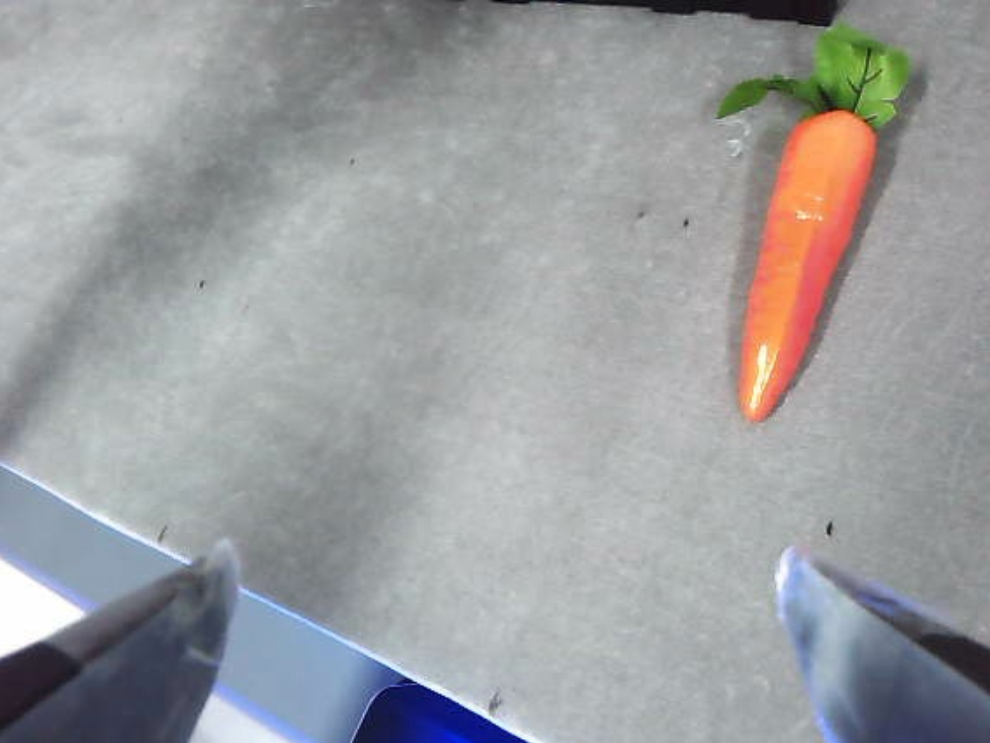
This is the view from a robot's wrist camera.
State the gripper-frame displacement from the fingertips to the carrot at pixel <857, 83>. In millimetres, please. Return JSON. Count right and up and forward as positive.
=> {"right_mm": 155, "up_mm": 84, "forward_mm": 273}
